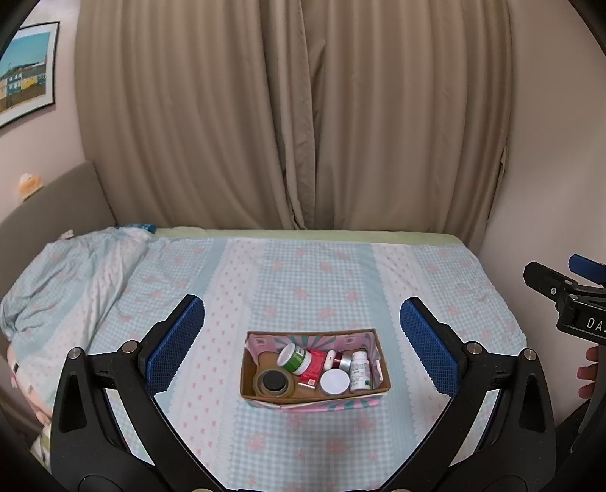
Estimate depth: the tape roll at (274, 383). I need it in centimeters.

43.8 cm.

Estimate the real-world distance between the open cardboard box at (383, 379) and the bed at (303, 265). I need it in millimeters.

491 mm.

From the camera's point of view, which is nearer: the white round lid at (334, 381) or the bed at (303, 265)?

The white round lid.

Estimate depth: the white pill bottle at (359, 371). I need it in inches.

18.1 in.

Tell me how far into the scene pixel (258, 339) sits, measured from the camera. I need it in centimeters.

51.2 cm.

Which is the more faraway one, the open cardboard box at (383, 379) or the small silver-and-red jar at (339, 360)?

The small silver-and-red jar.

